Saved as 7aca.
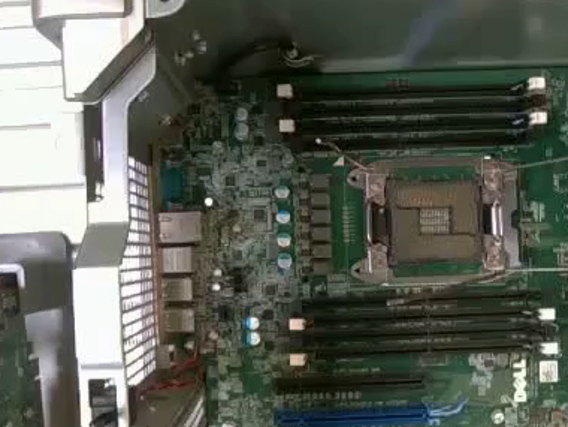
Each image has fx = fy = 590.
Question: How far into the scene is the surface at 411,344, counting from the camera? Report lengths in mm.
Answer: 351

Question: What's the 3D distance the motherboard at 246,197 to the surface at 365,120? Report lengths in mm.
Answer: 86

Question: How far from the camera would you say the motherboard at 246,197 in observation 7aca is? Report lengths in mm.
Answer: 361

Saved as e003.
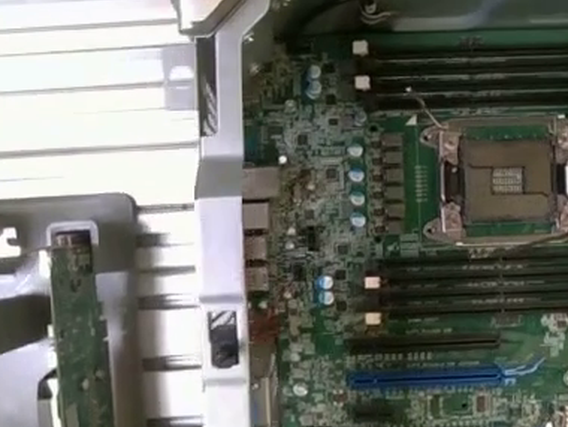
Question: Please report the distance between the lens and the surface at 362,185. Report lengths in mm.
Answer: 358

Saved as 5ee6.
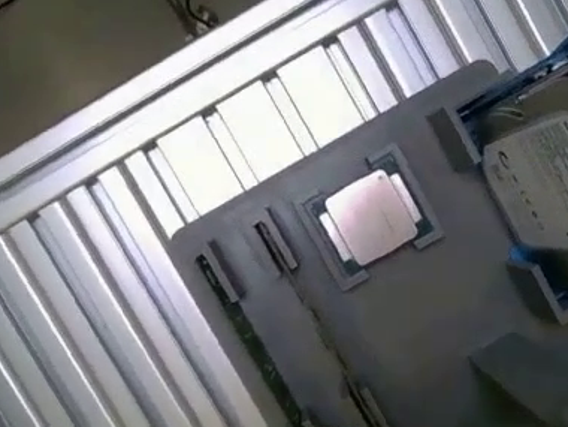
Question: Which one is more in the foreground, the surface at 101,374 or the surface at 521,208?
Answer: surface at 521,208

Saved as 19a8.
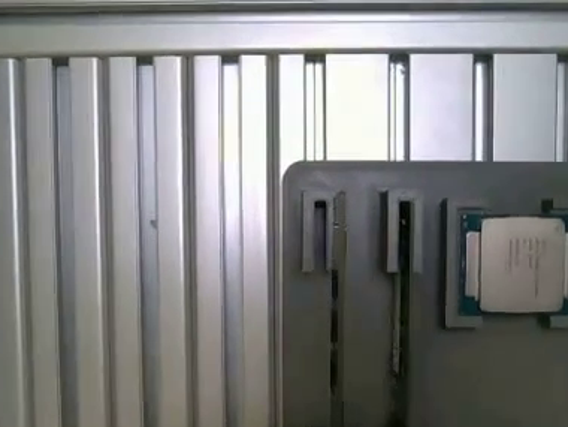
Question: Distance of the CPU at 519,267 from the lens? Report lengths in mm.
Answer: 256

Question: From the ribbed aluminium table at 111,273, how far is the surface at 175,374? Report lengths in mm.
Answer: 58

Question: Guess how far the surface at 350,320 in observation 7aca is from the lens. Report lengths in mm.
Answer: 353

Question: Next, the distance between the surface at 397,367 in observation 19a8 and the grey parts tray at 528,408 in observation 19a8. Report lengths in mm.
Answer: 68

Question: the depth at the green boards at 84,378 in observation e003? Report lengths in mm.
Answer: 317

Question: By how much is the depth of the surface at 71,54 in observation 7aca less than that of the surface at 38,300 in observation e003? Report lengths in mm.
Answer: 149

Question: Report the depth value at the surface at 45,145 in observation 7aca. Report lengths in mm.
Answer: 388

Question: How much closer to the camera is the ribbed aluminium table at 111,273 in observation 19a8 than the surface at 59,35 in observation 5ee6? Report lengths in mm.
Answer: 967

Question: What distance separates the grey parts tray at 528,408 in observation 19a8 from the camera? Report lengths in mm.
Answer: 266

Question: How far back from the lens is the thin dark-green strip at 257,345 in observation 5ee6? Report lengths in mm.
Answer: 325

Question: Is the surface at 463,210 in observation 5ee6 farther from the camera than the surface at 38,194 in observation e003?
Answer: No.

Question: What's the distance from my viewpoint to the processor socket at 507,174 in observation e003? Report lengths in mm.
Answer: 356

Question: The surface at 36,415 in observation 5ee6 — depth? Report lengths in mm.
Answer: 346

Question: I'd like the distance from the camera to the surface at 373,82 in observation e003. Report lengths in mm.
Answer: 356

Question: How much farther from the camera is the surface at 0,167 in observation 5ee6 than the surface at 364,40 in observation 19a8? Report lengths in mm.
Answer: 62

